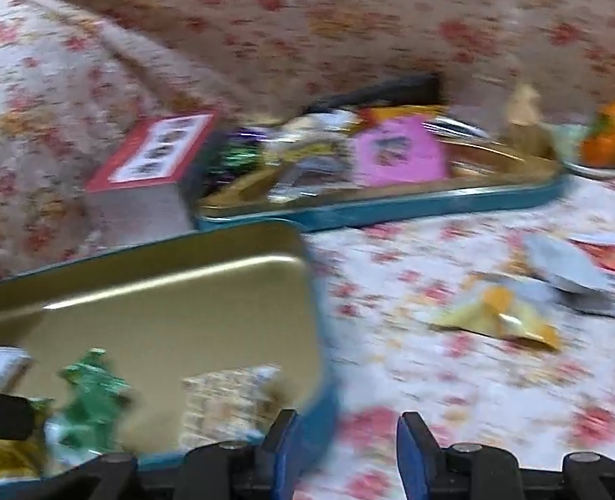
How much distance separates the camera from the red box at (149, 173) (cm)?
about 44.9 centimetres
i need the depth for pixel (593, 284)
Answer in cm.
about 26.1 centimetres
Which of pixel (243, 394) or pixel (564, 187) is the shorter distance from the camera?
pixel (243, 394)
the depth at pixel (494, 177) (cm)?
about 38.5 centimetres
